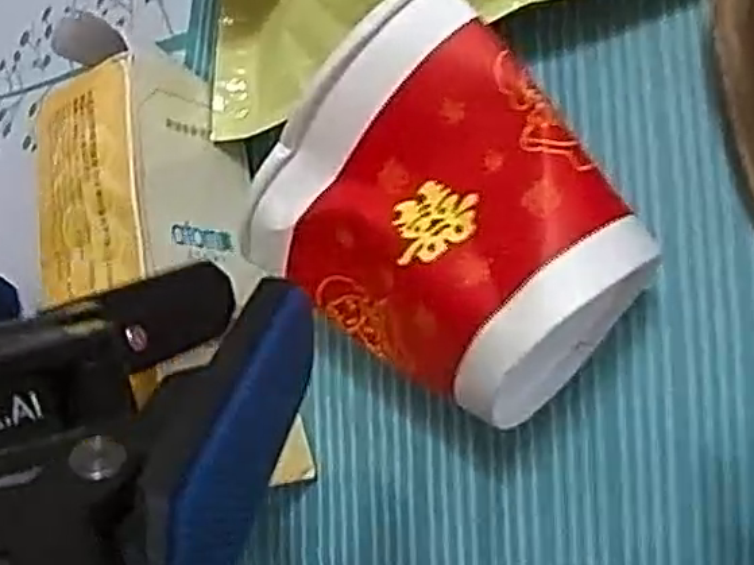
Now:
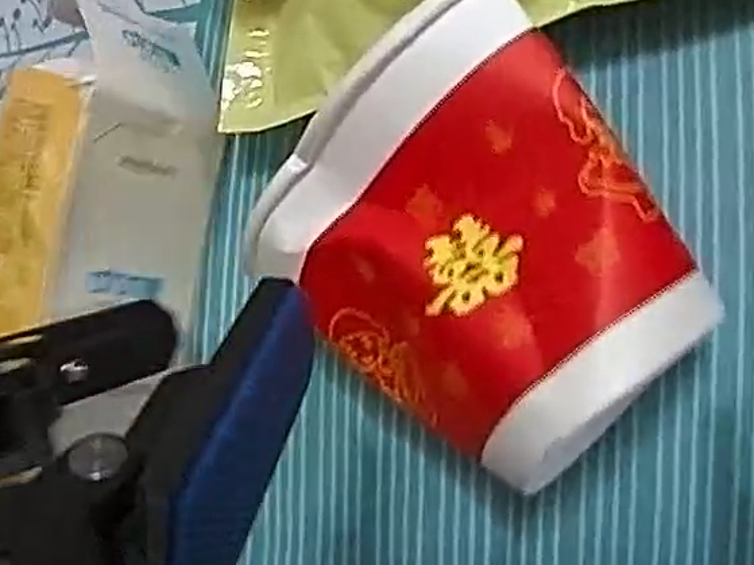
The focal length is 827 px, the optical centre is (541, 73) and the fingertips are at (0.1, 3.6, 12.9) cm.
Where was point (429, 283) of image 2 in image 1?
[399, 239]
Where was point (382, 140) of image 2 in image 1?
[353, 123]
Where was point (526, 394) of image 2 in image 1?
[486, 325]
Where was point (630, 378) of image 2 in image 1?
[576, 303]
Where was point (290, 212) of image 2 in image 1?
[278, 193]
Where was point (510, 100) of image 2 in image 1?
[459, 79]
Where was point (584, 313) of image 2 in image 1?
[532, 250]
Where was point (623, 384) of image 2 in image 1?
[571, 309]
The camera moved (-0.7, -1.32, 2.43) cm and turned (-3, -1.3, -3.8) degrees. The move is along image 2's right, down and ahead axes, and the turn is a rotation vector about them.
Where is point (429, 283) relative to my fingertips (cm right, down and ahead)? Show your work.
Match in image 1: (399, 239)
Lens distortion: small
Without the rotation = (399, 239) rotated by (3, 1.3, 3.8) degrees = (410, 185)
Disparity in y = 185 - 283 = -98 px
Pixels from centre = 185 - 73 = 112 px
Depth = (focal length × move down - pixels from centre × move ahead) / disparity = (827 × (-1.32) - 112 × 2.43) / (-98) = (-1091.64 - 272.16) / (-98) = -1363.8 / (-98) = 13.9 cm
Right of the camera = (x - centre x) × depth / focal length = (429 - 541) × 13.9 / 827 = -1.9 cm
Down from the camera = (y - centre y) × depth / focal length = (283 - 73) × 13.9 / 827 = 3.5 cm
Offset = (right, down, depth) - fingertips = (-1.9, 3.5, 13.9) - (0.1, 3.6, 12.9) = (-2.0, -0.1, 1.0) cm
Is that point where the fingertips would close? maybe
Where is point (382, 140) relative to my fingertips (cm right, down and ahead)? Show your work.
Match in image 1: (353, 123)
Lens distortion: small
Without the rotation = (353, 123) rotated by (3, 1.3, 3.8) degrees = (371, 68)
Disparity in y = 68 - 140 = -72 px
Pixels from centre = 68 - 73 = -5 px
Depth = (focal length × move down - pixels from centre × move ahead) / disparity = (827 × (-1.32) - (-5) × 2.43) / (-72) = (-1091.64 - (-12.15)) / (-72) = -1079.49 / (-72) = 15.0 cm
Right of the camera = (x - centre x) × depth / focal length = (382 - 541) × 15.0 / 827 = -2.9 cm
Down from the camera = (y - centre y) × depth / focal length = (140 - 73) × 15.0 / 827 = 1.2 cm
Offset = (right, down, depth) - fingertips = (-2.9, 1.2, 15.0) - (0.1, 3.6, 12.9) = (-3.0, -2.4, 2.1) cm
Is that point where the fingertips would close? no
